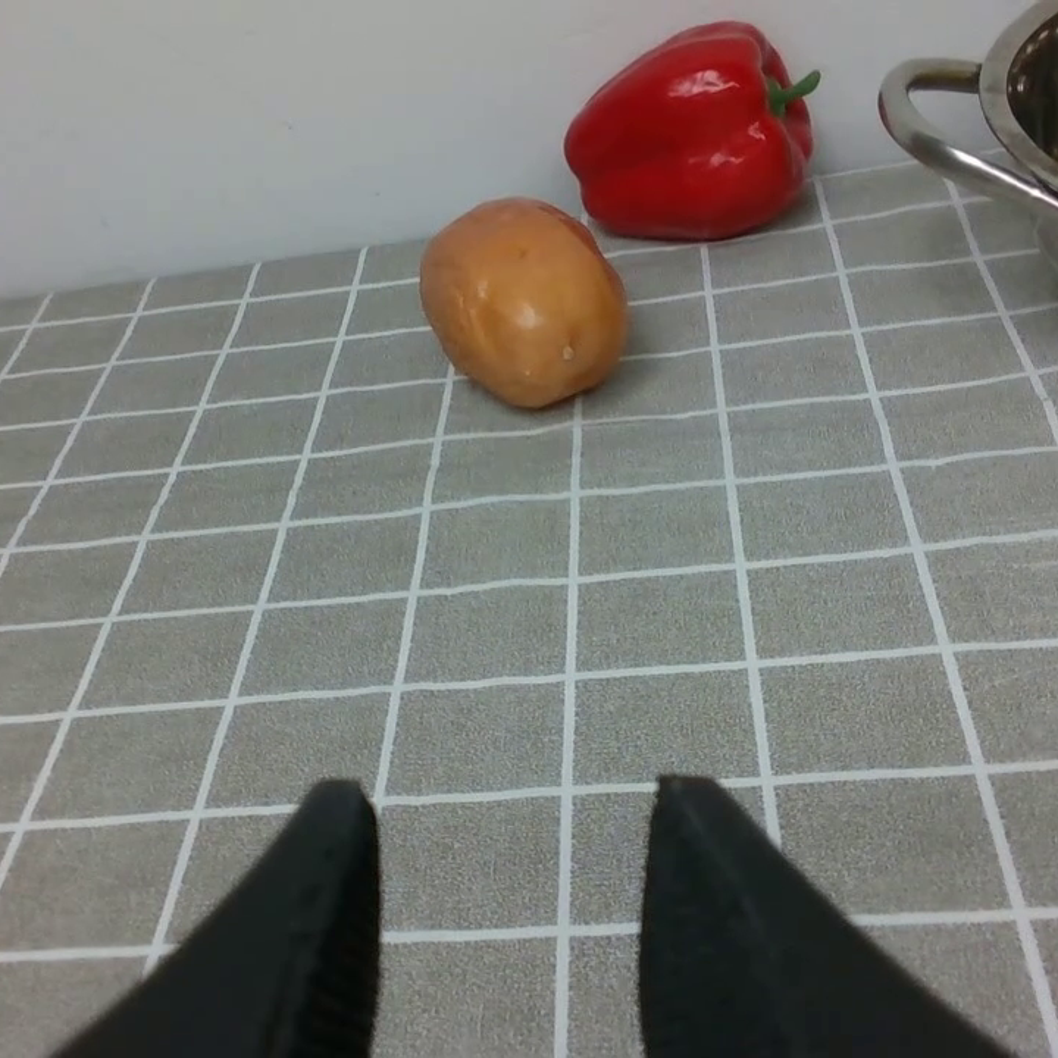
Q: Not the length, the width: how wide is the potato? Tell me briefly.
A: I'd say 2.4 inches.
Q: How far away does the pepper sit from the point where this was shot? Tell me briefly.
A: I'd say 18.8 inches.
